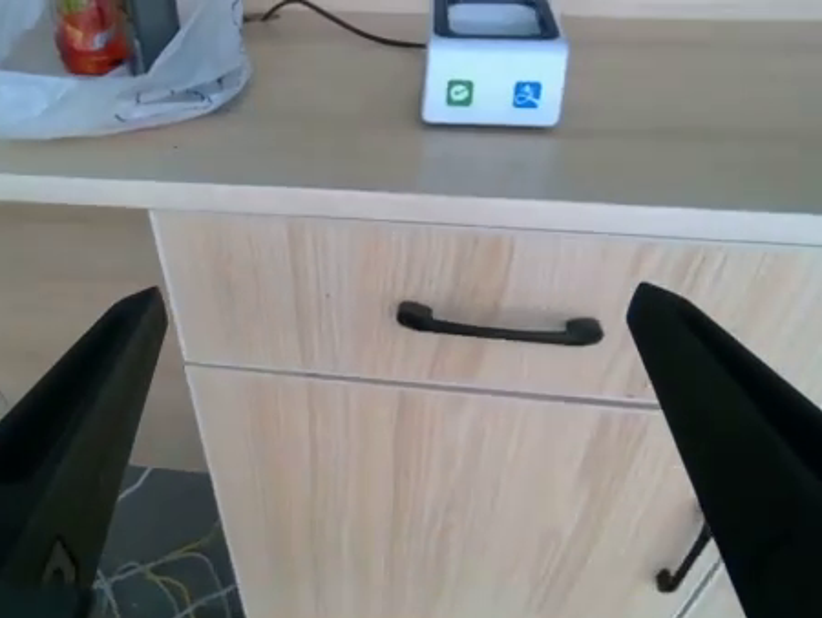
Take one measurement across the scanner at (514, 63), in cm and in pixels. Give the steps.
Actual size ≈ 9.1 cm
Edges: (426, 63), (567, 63)
Size in pixels = 567 − 426 = 141 px
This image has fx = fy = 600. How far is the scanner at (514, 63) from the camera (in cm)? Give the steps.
Distance from the camera = focal length × actual size / size in pixels = 600 × 9.1 / 141 = 38.7 cm
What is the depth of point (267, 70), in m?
0.517
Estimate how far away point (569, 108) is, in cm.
42.6
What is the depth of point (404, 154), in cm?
37.8
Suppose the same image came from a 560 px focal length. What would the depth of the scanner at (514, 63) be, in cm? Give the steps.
Distance from the camera = focal length × actual size / size in pixels = 560 × 9.1 / 141 = 36.1 cm
